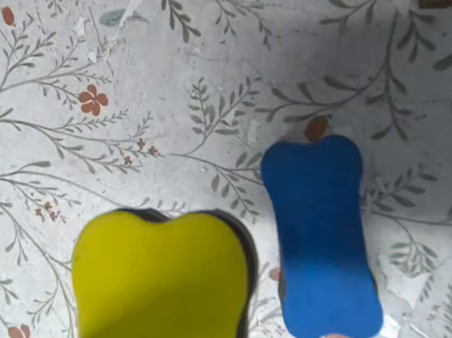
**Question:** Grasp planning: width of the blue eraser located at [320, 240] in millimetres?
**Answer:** 30

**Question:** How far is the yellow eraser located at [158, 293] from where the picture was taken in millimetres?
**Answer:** 89

